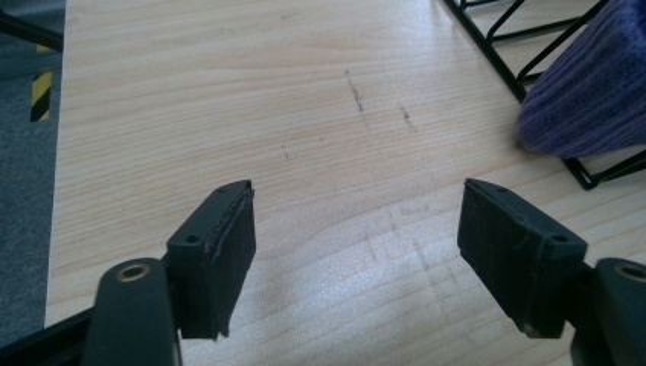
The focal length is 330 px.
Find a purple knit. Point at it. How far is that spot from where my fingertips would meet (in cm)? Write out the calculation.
Where the fingertips would meet: at (351, 205), depth: about 11.4 cm
Purple knit: at (582, 119), depth: about 12.5 cm
Ahead = object depth - fingertip depth = 12.5 - 11.4 = 1.1 cm
Right of the fingertips: about 9.0 cm
Down from the fingertips: about -3.2 cm
Total distance = sqrt(ahead^2 + right^2 + down^2) = sqrt(1.1^2 + 9.0^2 + (-3.2)^2) = 9.6 cm
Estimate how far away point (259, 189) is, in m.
0.152
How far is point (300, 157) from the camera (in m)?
0.159
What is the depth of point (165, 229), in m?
0.144
